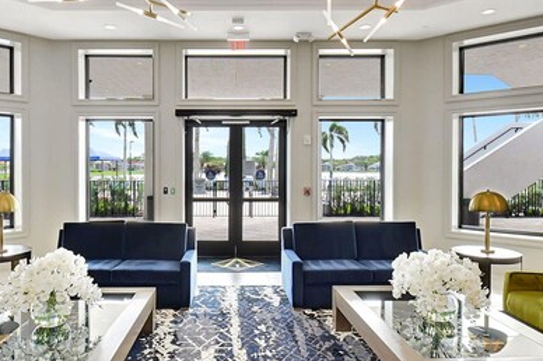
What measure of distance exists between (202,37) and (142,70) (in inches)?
42.7

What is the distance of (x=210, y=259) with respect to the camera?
676 cm

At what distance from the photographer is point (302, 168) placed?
6474 mm

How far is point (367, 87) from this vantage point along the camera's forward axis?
265 inches

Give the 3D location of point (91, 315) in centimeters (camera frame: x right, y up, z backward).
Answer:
(-132, -99, -306)

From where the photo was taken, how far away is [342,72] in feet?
22.0

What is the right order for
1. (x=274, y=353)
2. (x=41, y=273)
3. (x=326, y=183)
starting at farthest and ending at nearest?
(x=326, y=183) → (x=274, y=353) → (x=41, y=273)

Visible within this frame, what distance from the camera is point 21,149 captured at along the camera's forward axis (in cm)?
581

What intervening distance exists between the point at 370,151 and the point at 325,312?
311 centimetres

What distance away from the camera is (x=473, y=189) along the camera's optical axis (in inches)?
254

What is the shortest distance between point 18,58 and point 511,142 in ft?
22.9

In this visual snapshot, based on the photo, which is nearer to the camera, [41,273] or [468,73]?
[41,273]

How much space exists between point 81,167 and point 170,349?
3787mm

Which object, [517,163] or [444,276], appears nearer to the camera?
[444,276]

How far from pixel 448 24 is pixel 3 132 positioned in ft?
20.3

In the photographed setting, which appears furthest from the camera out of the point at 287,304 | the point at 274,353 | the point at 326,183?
the point at 326,183

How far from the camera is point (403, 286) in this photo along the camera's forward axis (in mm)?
3098

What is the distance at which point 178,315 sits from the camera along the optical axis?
4.27 metres

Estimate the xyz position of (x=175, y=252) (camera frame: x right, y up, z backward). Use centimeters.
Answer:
(-114, -85, -504)

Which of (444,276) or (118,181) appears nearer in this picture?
(444,276)

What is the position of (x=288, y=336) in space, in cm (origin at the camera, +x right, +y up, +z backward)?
(14, -138, -384)

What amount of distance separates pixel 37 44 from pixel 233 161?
3.27 m

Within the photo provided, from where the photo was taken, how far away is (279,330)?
13.0 ft
